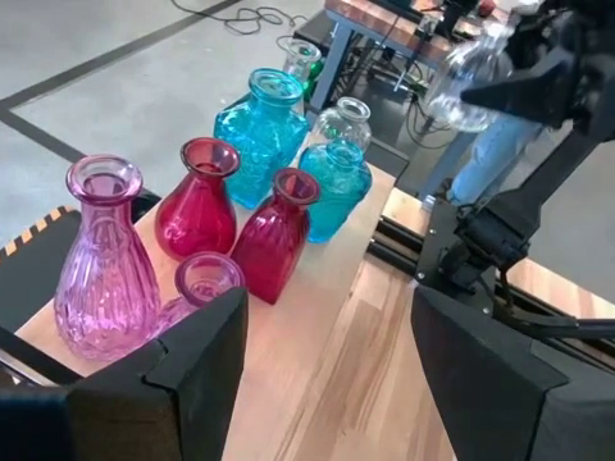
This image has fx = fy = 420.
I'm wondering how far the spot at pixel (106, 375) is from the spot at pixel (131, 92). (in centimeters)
236.5 cm
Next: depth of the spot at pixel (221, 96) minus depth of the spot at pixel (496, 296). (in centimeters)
171.1 cm
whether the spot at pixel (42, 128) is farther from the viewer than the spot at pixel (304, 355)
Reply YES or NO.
YES
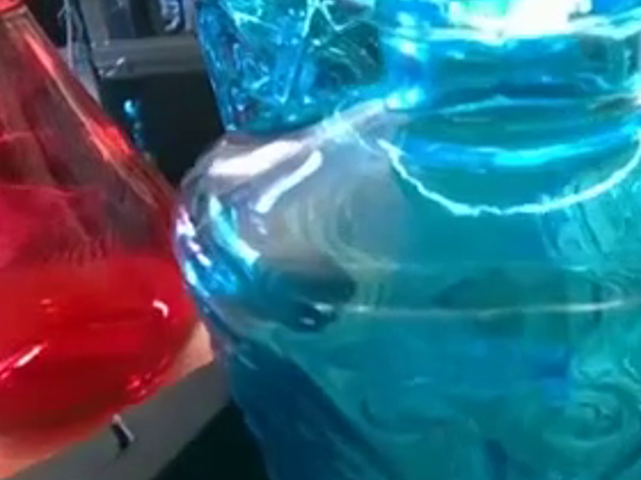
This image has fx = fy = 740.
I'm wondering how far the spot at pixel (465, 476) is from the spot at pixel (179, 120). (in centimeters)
287.8 cm
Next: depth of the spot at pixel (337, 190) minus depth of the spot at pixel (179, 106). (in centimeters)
-276.2 cm
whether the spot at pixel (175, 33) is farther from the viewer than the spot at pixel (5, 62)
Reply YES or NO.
YES
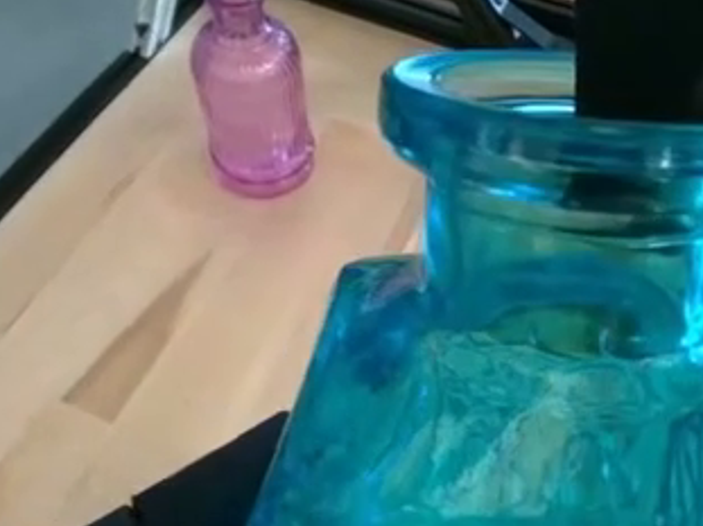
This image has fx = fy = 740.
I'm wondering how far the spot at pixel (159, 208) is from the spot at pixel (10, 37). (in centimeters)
156.0 cm
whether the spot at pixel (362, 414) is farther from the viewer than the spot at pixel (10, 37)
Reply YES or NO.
NO
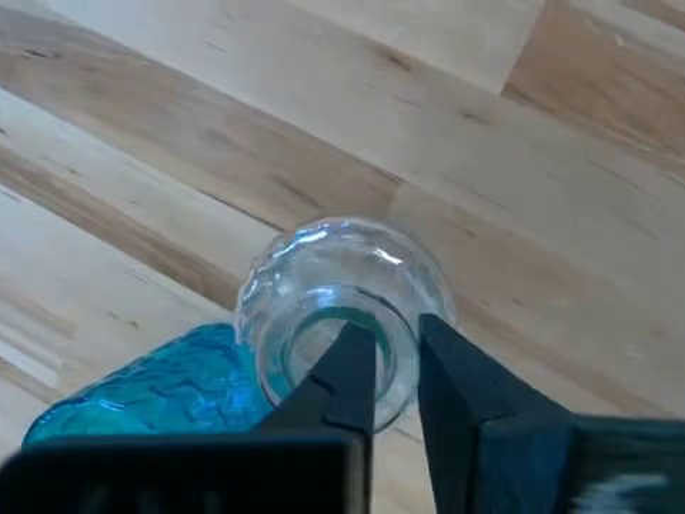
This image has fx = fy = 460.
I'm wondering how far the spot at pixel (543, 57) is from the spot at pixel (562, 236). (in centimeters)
6.7 cm
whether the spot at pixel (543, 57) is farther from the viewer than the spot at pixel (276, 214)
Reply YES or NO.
NO
